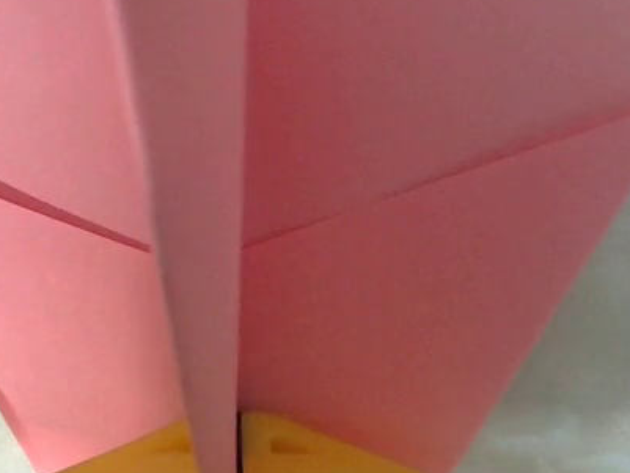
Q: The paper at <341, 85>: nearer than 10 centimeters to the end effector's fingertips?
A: Yes
